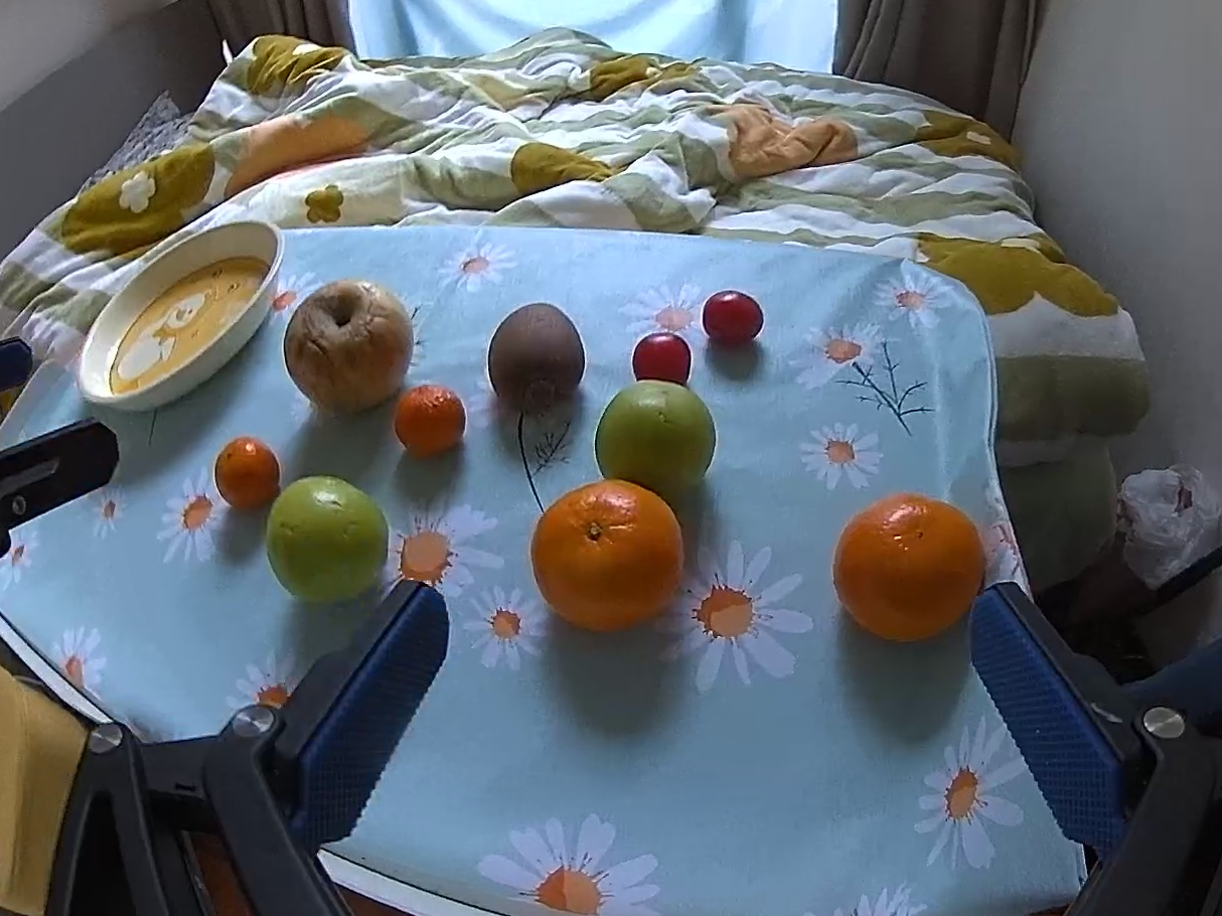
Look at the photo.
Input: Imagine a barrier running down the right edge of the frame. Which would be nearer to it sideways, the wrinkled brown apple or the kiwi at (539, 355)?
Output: the kiwi
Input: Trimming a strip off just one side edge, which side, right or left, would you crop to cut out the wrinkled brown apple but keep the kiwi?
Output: left
